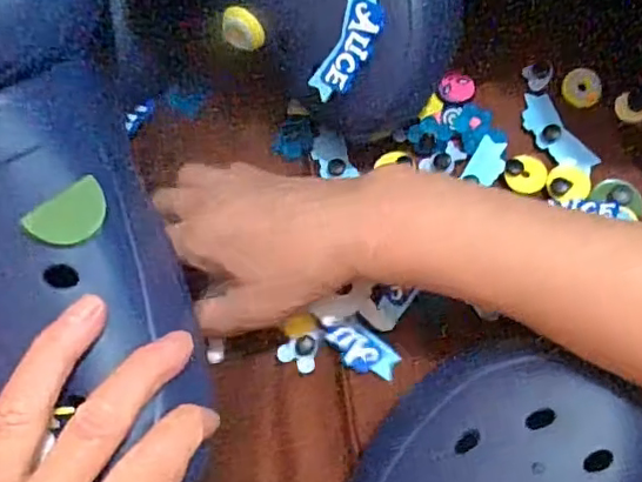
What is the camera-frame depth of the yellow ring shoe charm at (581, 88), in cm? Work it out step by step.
Edge pixels: (560, 88), (602, 88)
Real span across the line of sight ~ 2.5 cm
Apparent span = 602 - 560 = 42 px
Focal length ~ 660 px
Distance = focal length * real span / apparent span = 660 * 2.5 / 42 = 39.3 cm
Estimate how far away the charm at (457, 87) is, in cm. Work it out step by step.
Edge pixels: (437, 87), (476, 87)
Real span across the line of sight ~ 2.3 cm
Apparent span = 476 - 437 = 39 px
Distance = focal length * real span / apparent span = 660 * 2.3 / 39 = 38.9 cm
